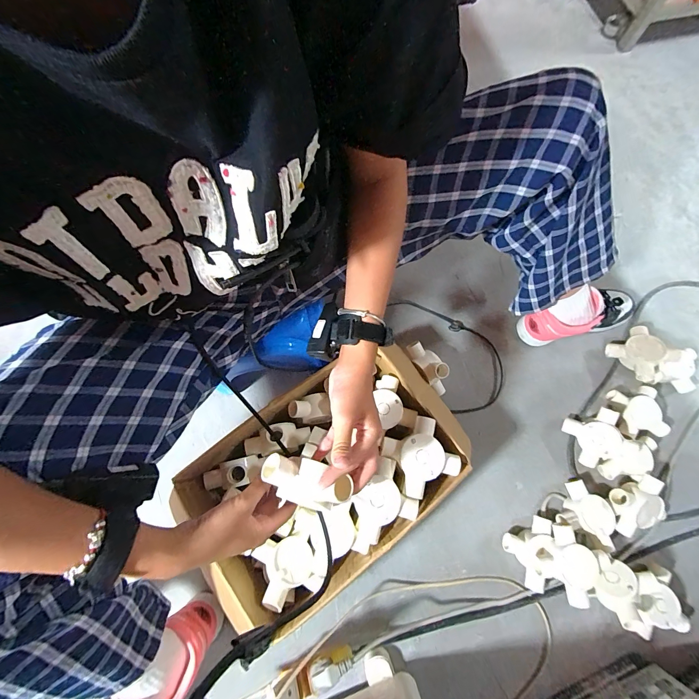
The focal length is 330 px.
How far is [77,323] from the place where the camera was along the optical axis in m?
0.333

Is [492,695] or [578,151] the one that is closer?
[578,151]

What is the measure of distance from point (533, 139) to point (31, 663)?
743 millimetres

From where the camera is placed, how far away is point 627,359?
675mm

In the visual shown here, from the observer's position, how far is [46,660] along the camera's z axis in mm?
320

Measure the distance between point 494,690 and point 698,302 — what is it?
0.899 m

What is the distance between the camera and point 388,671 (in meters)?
0.529

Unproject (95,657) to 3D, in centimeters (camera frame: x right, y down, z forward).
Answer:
(-27.9, 33.8, 36.4)

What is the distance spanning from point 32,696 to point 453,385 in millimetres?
699

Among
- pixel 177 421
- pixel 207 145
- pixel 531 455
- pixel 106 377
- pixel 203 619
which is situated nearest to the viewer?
pixel 207 145

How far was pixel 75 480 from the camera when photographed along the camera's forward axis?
30.6 cm

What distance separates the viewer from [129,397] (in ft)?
1.106

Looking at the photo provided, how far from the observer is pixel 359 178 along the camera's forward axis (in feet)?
1.139

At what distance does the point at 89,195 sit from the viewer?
0.629 ft

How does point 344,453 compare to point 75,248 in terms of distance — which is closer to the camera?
point 75,248

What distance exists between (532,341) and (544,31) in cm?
112.7

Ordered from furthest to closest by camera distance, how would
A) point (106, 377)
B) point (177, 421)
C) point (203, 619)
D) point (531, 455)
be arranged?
point (531, 455) > point (203, 619) > point (177, 421) > point (106, 377)

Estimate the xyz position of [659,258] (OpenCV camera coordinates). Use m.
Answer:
(0.746, -0.218, 0.797)

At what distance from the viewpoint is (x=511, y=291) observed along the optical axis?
2.533ft

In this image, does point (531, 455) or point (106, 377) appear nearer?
point (106, 377)

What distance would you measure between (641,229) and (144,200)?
109.3cm

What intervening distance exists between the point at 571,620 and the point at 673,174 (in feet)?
3.634

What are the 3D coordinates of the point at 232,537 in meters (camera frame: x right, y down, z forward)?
(-0.118, 0.189, 0.334)
